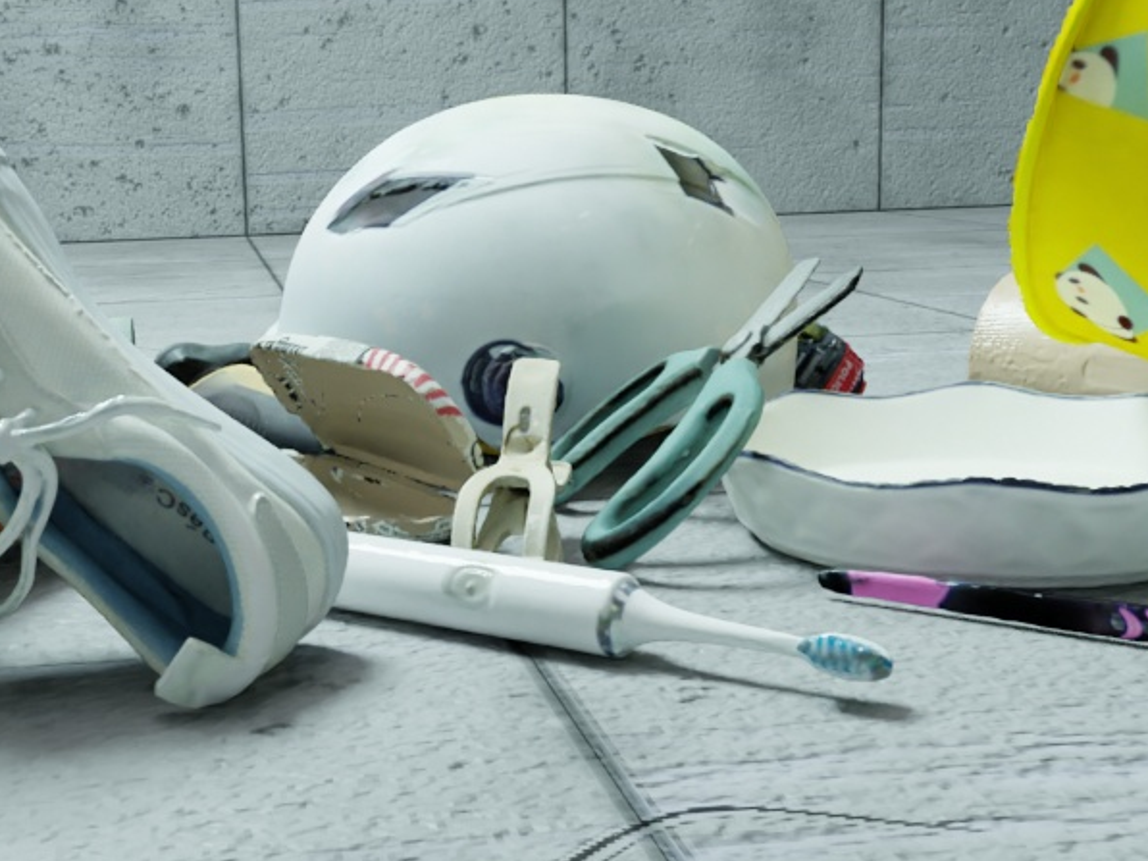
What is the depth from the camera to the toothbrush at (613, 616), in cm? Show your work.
Edges: (344, 571), (892, 662)
Physical size across the view ≈ 17.2 cm
Size in pixels = √((892 − 344)² + (662 − 571)²) = 556 px
Focal length ≈ 1770 px
Depth = focal length × physical size ÷ size in pixels = 1770 × 17.2 ÷ 556 = 54.8 cm
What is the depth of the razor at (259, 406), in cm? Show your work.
Edges: (182, 342), (340, 454)
Physical size across the view ≈ 9.2 cm
Size in pixels = √((340 − 182)² + (454 − 342)²) = 194 px
Depth = focal length × physical size ÷ size in pixels = 1770 × 9.2 ÷ 194 = 83.9 cm
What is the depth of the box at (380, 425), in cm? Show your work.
Edges: (285, 334), (441, 541)
Physical size across the view ≈ 10.4 cm
Size in pixels = √((441 − 285)² + (541 − 334)²) = 259 px
Depth = focal length × physical size ÷ size in pixels = 1770 × 10.4 ÷ 259 = 71.1 cm
